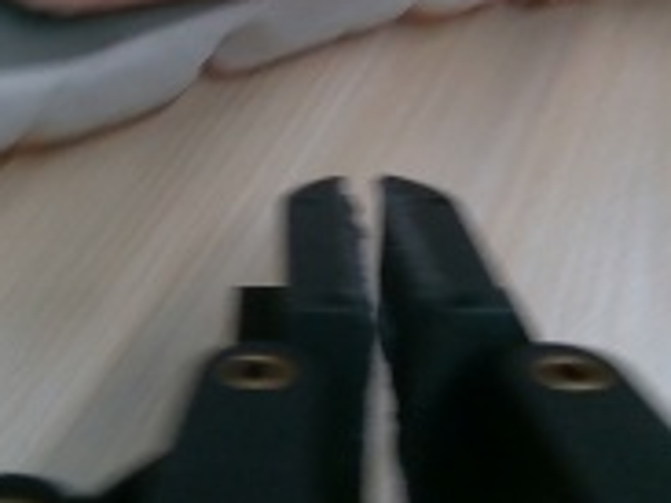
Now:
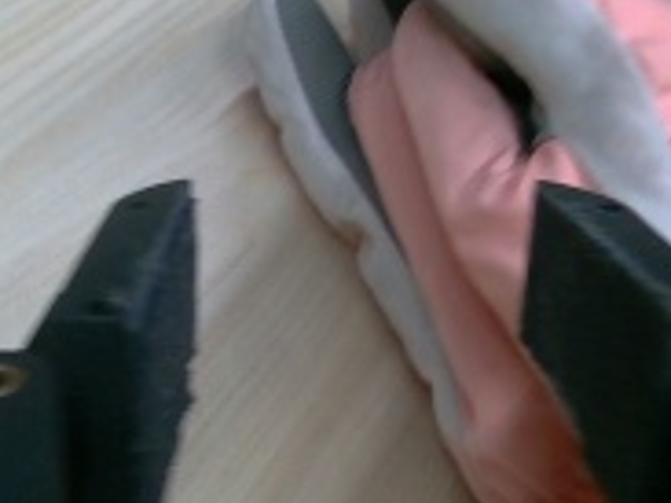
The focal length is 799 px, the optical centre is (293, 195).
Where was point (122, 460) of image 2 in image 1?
on the gripper
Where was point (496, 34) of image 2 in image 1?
out of view
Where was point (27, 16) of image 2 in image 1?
out of view
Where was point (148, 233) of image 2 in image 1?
on the gripper
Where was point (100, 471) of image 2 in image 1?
on the gripper
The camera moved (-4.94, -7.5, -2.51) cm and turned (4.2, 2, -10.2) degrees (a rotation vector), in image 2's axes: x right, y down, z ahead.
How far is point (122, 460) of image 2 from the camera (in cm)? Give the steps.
In image 1: it moves with the camera, so can't triangulate
Estimated depth ≈ 7.5 cm
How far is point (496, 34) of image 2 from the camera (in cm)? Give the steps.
In image 1: out of view, so can't triangulate
Estimated depth ≈ 15.5 cm
